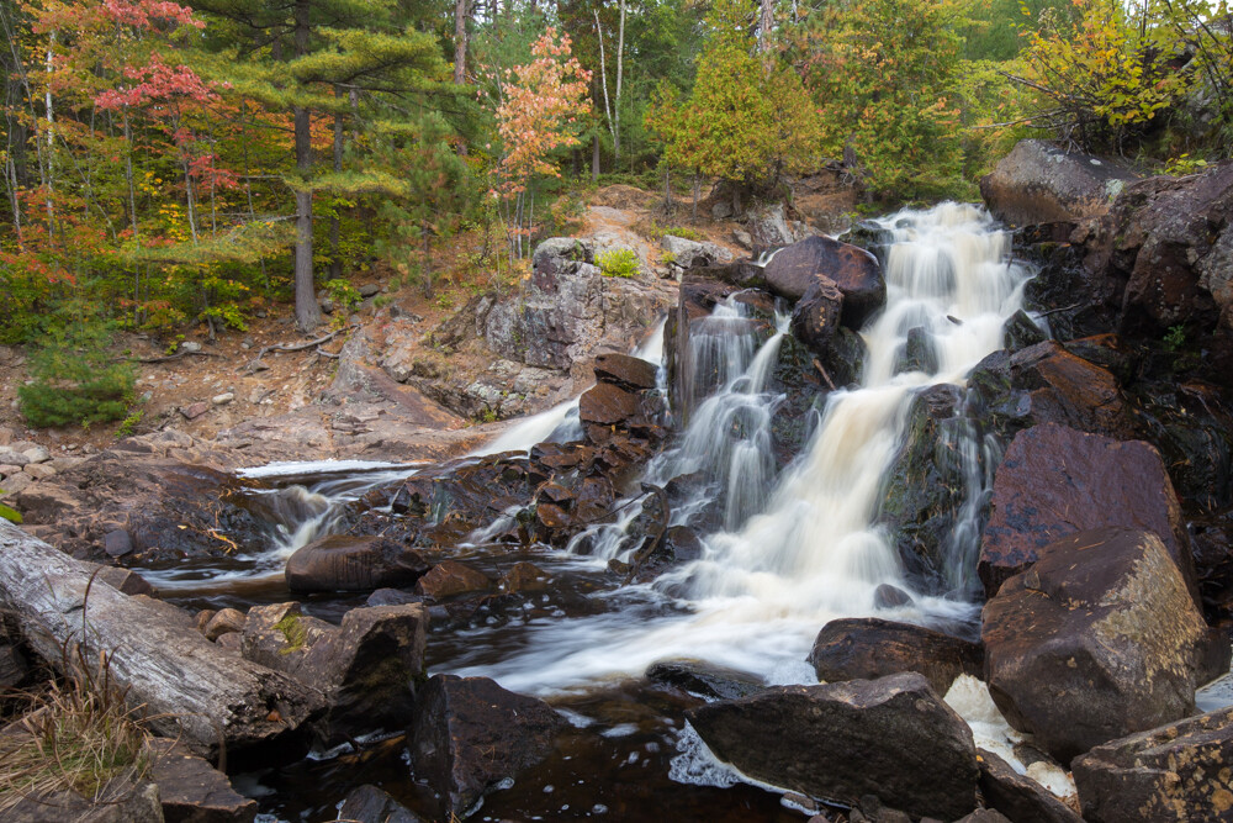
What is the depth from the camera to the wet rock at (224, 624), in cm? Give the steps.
Edge pixels: (203, 631), (246, 615)
Physical span across the view ~ 32.8 cm
Span in pixels = sqrt((246 - 203)**2 + (631 - 615)**2) = 46 px
Focal length ~ 670 px
Depth = focal length * physical span / span in pixels = 670 * 32.8 / 46 = 477.7 cm
